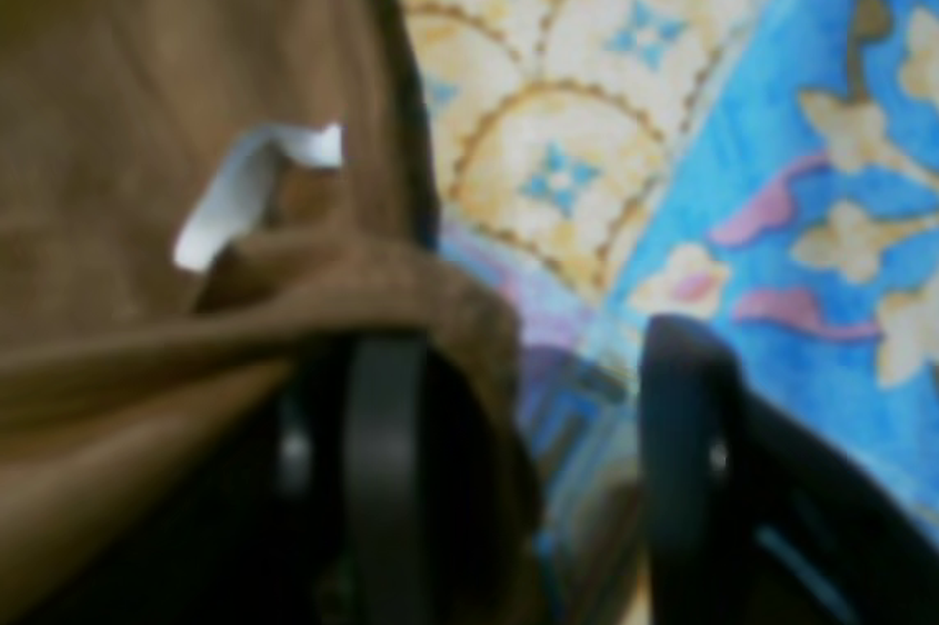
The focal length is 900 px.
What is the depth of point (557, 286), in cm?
14.6
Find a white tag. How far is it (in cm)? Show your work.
Pixel: (255, 187)
Edge pixels: (173, 247), (317, 128)
Apparent span = sqrt((317 - 173)**2 + (247 - 128)**2) = 187 px
Actual span ~ 2.8 cm
Depth = focal length * actual span / apparent span = 900 * 2.8 / 187 = 13.5 cm
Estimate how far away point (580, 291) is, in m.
0.145
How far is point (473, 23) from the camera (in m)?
0.154
